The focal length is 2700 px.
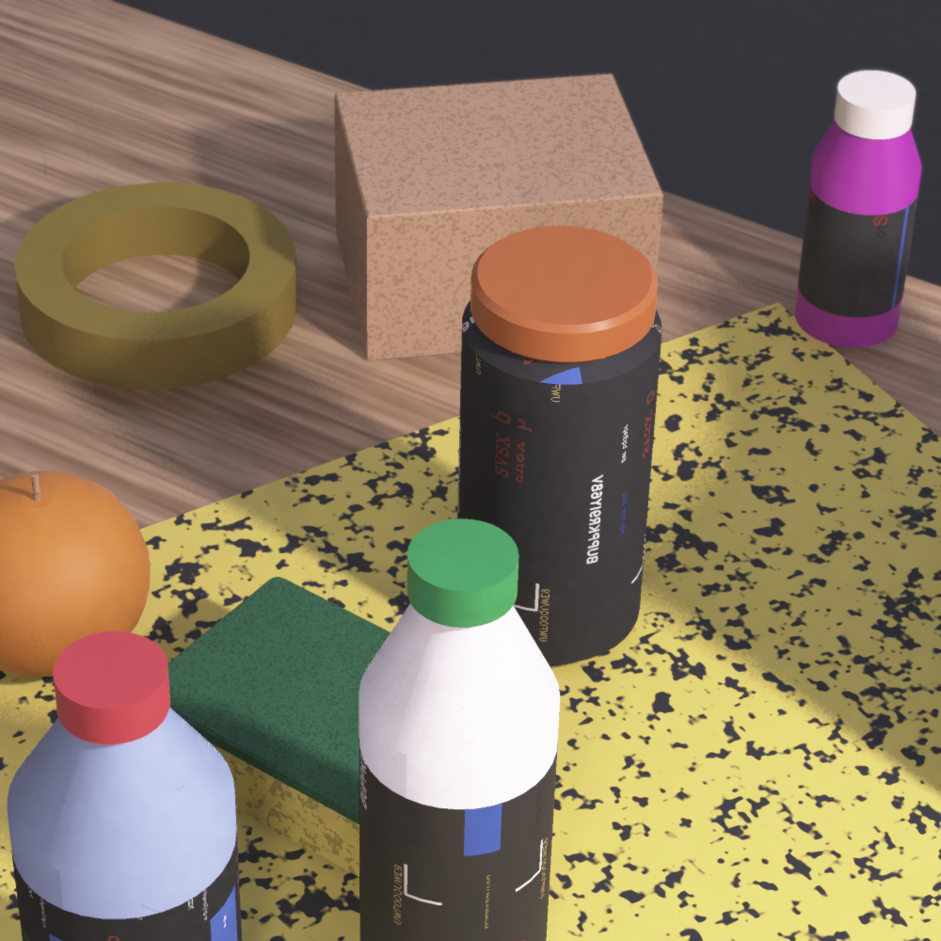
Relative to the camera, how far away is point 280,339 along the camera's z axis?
42.94 inches

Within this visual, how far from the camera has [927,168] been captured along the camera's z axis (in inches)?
91.87

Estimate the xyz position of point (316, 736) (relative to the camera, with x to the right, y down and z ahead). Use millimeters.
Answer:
(-49, 86, 869)

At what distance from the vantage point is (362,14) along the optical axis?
2523mm

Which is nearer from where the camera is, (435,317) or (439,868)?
(439,868)

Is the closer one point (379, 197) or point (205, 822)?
point (205, 822)

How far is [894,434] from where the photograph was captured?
1051mm

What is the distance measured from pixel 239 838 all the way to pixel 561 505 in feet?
0.496

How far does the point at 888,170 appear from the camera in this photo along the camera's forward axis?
1.047m

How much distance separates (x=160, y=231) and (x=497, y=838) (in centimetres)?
44.7

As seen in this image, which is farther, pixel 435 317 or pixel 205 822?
pixel 435 317

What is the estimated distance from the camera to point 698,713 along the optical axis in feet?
3.039

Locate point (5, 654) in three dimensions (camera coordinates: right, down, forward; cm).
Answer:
(-15.6, 6.1, 90.3)

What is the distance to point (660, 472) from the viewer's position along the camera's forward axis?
3.377ft

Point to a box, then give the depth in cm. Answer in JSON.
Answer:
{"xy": [474, 192], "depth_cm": 105.5}

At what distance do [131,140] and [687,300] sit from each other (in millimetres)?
269

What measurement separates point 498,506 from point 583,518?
2.9cm

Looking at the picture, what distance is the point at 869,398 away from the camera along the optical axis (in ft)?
3.507
